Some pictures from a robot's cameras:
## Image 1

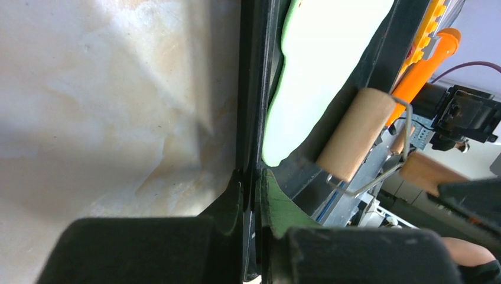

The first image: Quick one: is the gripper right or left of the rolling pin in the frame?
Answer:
Left.
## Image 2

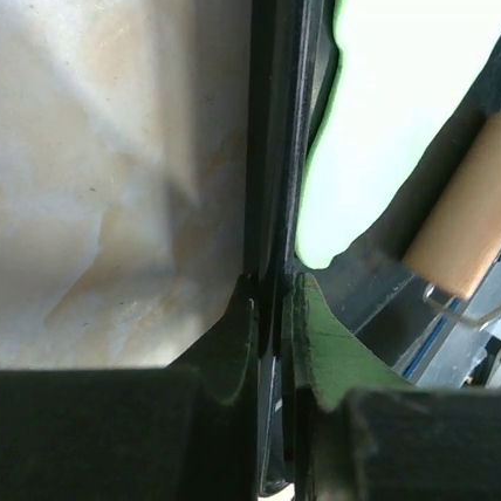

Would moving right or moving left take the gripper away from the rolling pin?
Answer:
Left.
